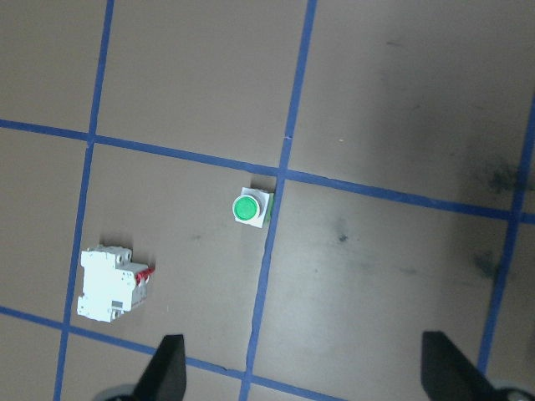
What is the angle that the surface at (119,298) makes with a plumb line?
84°.

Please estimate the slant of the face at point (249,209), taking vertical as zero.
84°.

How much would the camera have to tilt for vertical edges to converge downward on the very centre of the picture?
11°.

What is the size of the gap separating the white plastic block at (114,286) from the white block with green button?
13.4 cm.

